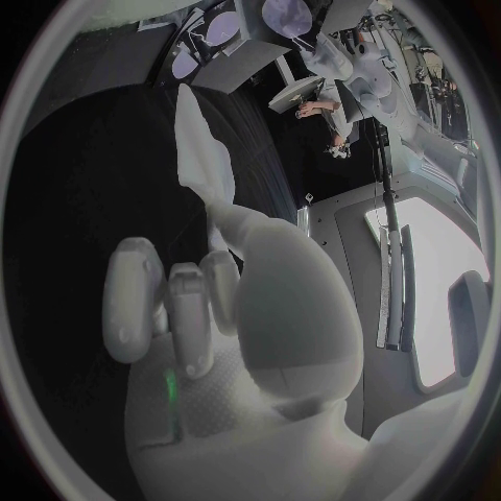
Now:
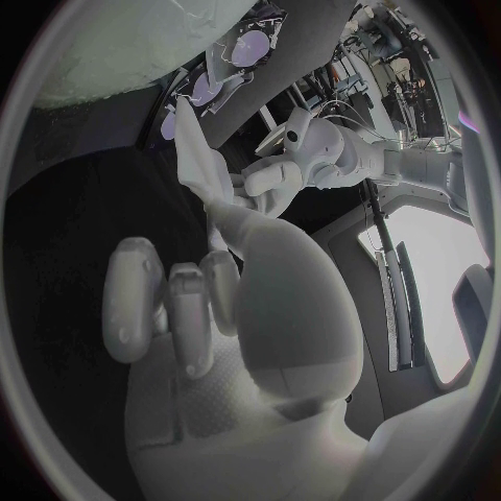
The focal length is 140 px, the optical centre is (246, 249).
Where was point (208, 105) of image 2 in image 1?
[222, 47]
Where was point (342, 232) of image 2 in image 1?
[350, 205]
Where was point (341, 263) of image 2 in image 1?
[345, 235]
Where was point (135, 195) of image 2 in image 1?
[141, 137]
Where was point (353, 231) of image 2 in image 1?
[361, 207]
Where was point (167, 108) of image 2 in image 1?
[179, 46]
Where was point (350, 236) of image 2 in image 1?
[357, 212]
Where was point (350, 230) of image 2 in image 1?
[358, 205]
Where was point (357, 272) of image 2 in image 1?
[359, 248]
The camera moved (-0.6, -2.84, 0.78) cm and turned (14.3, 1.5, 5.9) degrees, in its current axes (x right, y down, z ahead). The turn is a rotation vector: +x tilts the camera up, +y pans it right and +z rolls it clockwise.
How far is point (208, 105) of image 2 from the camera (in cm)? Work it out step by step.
In image 1: (222, 47)
Lens distortion: too large to triangulate
Depth ≈ 26.1 cm
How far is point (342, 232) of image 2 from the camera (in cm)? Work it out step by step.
In image 1: (350, 205)
Lens distortion: too large to triangulate
Depth ≈ 210.8 cm
